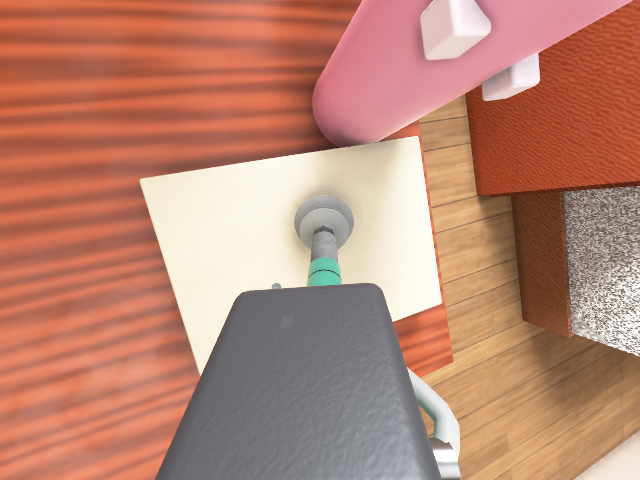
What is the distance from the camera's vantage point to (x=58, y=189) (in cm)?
17.5

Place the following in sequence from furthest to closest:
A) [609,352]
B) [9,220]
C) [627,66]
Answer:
[609,352]
[627,66]
[9,220]

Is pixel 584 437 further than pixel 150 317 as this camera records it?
Yes

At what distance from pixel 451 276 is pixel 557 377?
1135 mm

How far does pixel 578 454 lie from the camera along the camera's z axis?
174.4 centimetres

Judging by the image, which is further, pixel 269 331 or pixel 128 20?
pixel 128 20

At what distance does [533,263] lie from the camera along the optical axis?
4.343ft

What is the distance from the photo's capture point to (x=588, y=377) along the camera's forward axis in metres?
1.699

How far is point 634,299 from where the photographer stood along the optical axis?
101.1cm

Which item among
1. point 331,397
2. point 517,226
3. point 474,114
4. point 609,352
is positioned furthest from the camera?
point 609,352

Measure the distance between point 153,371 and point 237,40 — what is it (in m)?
0.273

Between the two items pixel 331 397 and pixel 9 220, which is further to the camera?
pixel 9 220

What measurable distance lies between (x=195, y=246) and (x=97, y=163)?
0.306 feet

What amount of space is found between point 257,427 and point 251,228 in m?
0.165

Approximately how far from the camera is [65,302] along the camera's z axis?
0.182 metres

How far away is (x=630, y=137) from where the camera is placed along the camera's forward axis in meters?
0.750

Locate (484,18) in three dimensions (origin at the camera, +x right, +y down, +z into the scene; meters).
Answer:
(0.054, -0.073, 0.083)

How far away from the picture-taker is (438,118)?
46.16 inches

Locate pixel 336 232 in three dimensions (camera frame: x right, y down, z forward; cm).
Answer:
(1.1, -0.5, 17.5)

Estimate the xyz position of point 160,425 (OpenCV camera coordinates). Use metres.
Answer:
(-0.132, 0.153, 0.208)

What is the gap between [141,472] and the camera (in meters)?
0.207

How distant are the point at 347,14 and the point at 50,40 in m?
0.222

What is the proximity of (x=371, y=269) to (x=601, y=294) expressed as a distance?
1.500m
